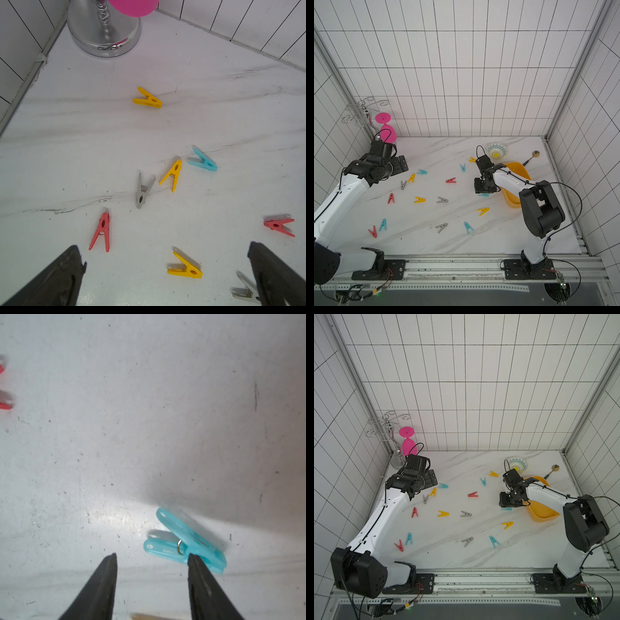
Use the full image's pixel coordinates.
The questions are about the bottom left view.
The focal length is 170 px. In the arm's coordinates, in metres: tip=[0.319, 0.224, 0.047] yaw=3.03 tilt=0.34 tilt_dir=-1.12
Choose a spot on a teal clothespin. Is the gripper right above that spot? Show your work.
Teal clothespin: at (189, 545)
Going straight down, the gripper lands at: (162, 532)
Gap right in the picture ≈ 0.021 m
Gap up in the picture ≈ -0.004 m
Picture right, in the arm's axes = (cos(yaw), sin(yaw)) = (cos(3.03), sin(3.03)) = (-0.994, 0.111)
Picture up, in the arm's axes = (-sin(yaw), cos(yaw)) = (-0.111, -0.994)
Move = gap right × picture right + gap up × picture up = 0.021 × (-0.994, 0.111) + (-0.004) × (-0.111, -0.994) = (-0.020, 0.006) m
Target = tip + move = (0.319, 0.224) + (-0.020, 0.006) = (0.299, 0.230) m
Distance to move = √((-0.020)² + 0.006²) = 0.021 m
Lined up (within 0.02 m)? 0.021 ≥ 0.02, so no
